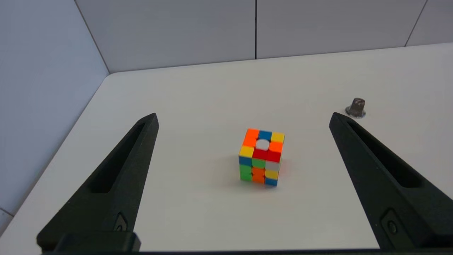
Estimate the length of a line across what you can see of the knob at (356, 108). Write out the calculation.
Real span ≈ 3.2 cm
Opposite edges: (345, 108), (363, 108)
Span in pixels = 363 − 345 = 18 px
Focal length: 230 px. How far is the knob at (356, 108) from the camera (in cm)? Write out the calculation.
Depth = focal length × real span ÷ span in pixels = 230 × 3.2 ÷ 18 = 40.9 cm
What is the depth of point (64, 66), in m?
0.46
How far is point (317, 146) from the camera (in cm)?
38.5
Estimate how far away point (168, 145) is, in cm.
41.2
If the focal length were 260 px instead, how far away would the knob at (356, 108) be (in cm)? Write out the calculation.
Depth = focal length × real span ÷ span in pixels = 260 × 3.2 ÷ 18 = 46.2 cm
